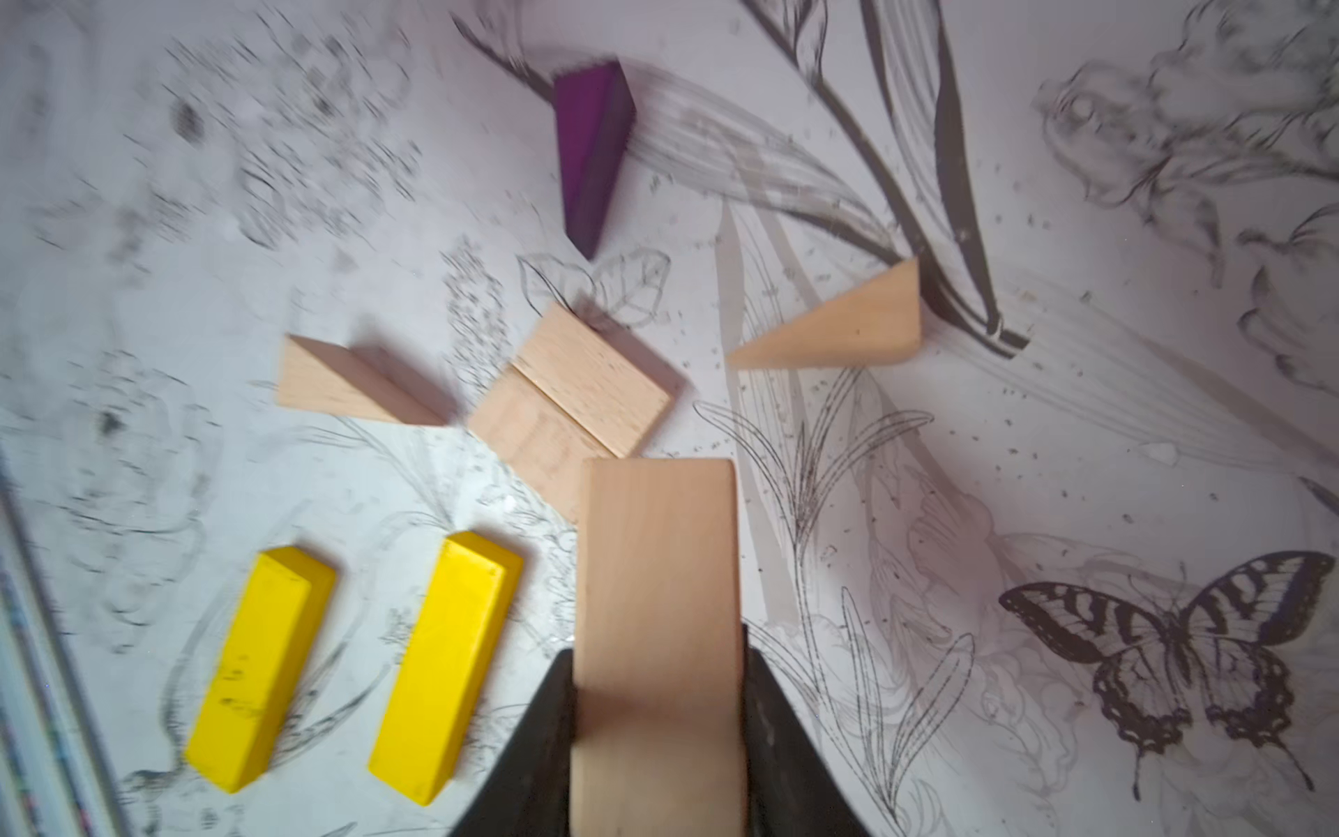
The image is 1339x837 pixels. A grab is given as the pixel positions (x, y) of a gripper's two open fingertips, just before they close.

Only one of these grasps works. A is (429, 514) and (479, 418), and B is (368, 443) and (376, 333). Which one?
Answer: B

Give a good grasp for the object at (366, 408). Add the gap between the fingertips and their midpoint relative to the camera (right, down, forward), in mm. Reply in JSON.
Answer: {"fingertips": [[347, 447], [396, 357]], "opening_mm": 43, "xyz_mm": [-125, -3, 205]}

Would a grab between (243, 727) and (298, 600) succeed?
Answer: No

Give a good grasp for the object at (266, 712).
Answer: [[213, 612], [336, 709]]

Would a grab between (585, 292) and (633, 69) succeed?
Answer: Yes

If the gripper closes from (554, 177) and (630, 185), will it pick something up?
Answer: Yes

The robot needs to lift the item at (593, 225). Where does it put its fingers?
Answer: [[546, 163], [637, 183]]

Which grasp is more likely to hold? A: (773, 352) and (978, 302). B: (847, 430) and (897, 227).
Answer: B

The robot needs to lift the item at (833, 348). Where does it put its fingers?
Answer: [[809, 282], [814, 401]]

